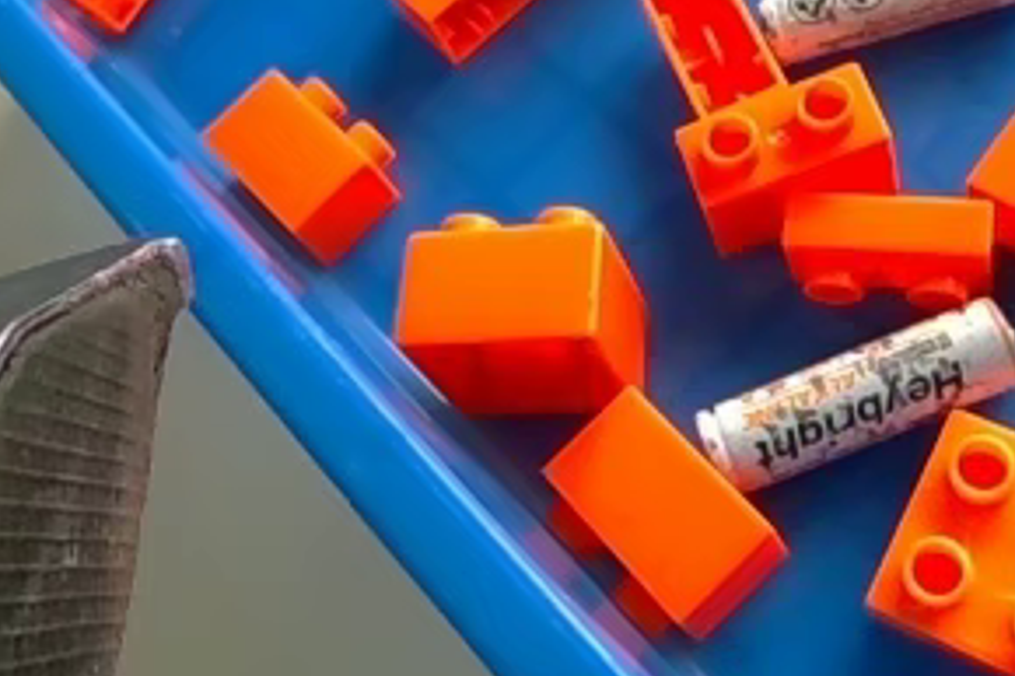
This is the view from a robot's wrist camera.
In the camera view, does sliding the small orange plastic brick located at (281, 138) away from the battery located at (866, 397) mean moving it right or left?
Left

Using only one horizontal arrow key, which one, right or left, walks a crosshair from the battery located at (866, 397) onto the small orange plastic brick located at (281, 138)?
Left

